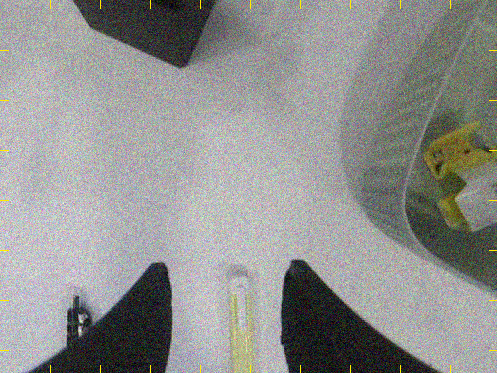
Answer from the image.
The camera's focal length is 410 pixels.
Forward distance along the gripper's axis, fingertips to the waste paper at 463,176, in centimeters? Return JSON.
{"value_cm": 16.5}

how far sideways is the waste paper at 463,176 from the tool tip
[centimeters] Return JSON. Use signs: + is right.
{"right_cm": 17.1}

